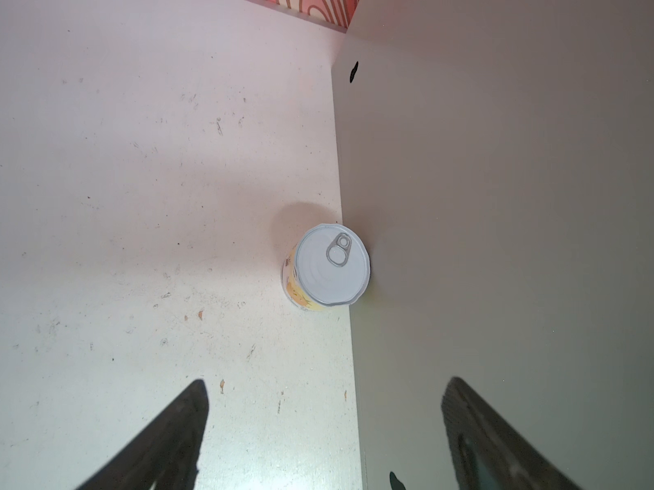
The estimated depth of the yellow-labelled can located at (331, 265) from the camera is 25.3cm.
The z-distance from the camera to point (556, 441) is 12.0cm.
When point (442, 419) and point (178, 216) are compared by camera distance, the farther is point (178, 216).
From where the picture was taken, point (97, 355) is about 22.7cm away.
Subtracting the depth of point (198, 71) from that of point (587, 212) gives -21.7cm.
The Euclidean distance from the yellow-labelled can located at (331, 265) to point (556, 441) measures 17.4cm.
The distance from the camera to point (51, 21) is 28.7cm.
